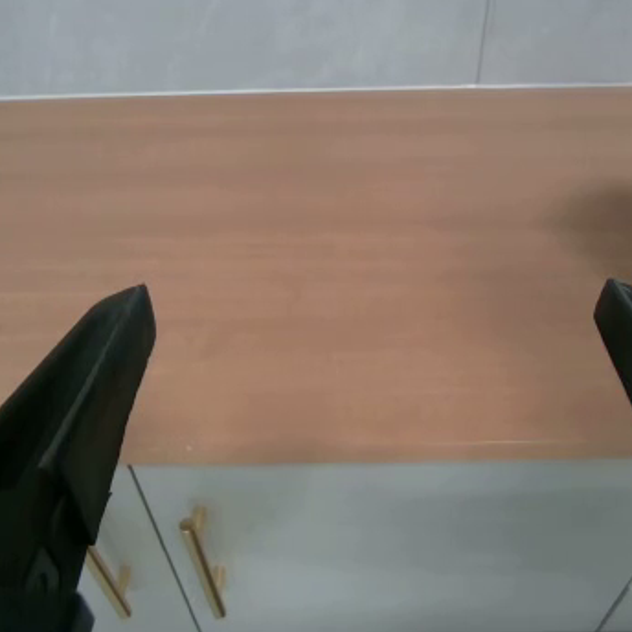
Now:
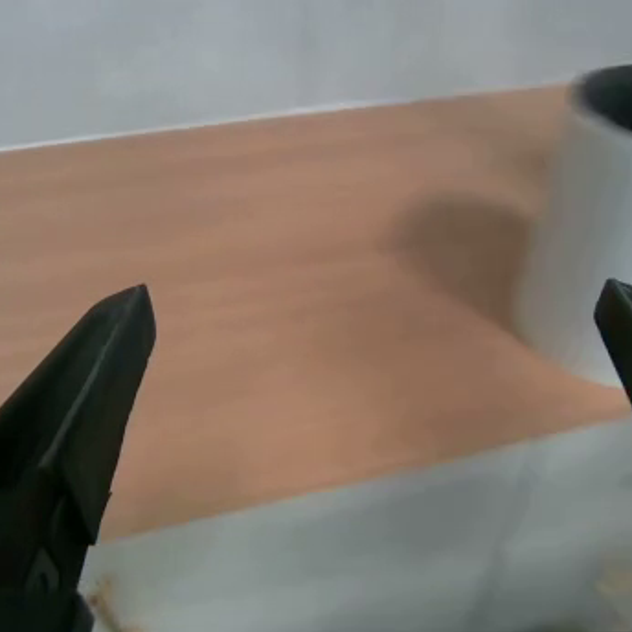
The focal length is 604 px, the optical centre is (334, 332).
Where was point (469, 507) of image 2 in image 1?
[606, 524]
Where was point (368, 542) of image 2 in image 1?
[479, 537]
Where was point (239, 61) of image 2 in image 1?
[418, 25]
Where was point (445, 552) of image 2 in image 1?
[566, 572]
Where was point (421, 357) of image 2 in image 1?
[576, 341]
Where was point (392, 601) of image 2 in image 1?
[492, 616]
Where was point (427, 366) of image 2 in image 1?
[581, 351]
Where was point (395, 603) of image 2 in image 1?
[496, 619]
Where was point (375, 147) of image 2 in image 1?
[551, 126]
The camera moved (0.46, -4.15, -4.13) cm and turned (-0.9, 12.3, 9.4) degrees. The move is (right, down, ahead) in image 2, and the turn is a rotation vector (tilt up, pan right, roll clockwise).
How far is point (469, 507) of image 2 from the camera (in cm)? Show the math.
Match in image 1: (606, 524)
Lens distortion: small
Corrected for the turn = (606, 524) rotated by (0.9, -12.3, -9.4) degrees = (486, 467)
Shift in y = 467 − 507 = -40 px
Pixels from centre = 467 − 332 = 135 px
Depth = (focal length × move down − pixels from centre × move ahead) ÷ shift = (604 × (-4.15) − 135 × (-4.13)) ÷ (-40) = (-2506.6 − (-557.55)) ÷ (-40) = -1949.05 ÷ (-40) = 48.7 cm
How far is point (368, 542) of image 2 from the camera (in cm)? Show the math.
Match in image 1: (479, 537)
Lens distortion: small
Corrected for the turn = (479, 537) rotated by (0.9, -12.3, -9.4) degrees = (376, 505)
Shift in y = 505 − 542 = -37 px
Pixels from centre = 505 − 332 = 173 px
Depth = (focal length × move down − pixels from centre × move ahead) ÷ shift = (604 × (-4.15) − 173 × (-4.13)) ÷ (-37) = (-2506.6 − (-714.49)) ÷ (-37) = -1792.11 ÷ (-37) = 48.4 cm
